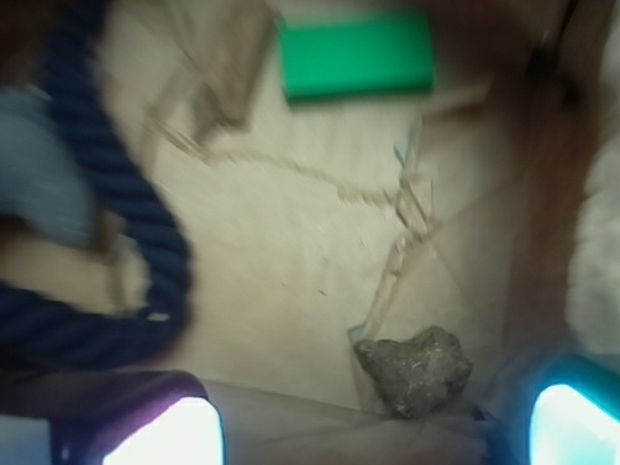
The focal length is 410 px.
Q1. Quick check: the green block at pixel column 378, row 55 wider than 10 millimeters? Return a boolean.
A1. True

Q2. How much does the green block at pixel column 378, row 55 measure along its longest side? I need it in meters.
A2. The longest visible dimension of the green block at pixel column 378, row 55 is 0.063 meters.

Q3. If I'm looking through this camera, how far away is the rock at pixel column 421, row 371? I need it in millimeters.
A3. From where the picture was taken, the rock at pixel column 421, row 371 is about 142 millimeters away.

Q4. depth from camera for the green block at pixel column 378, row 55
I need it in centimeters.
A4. The camera is separated from the green block at pixel column 378, row 55 by 16.7 centimeters.

